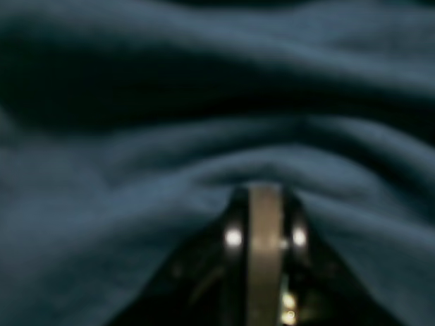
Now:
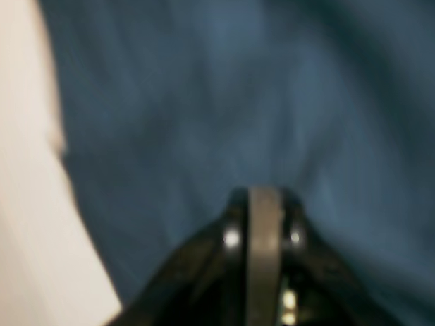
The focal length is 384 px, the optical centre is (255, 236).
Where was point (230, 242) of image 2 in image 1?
on the gripper
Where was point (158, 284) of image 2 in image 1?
on the gripper
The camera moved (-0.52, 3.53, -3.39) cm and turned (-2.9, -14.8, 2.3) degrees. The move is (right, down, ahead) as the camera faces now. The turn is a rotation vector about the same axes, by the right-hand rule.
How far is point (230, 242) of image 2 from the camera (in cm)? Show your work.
In image 1: it moves with the camera, so can't triangulate
Depth by eye ≈ 9.5 cm
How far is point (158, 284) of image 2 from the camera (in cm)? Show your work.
In image 1: it moves with the camera, so can't triangulate
Depth by eye ≈ 8.2 cm
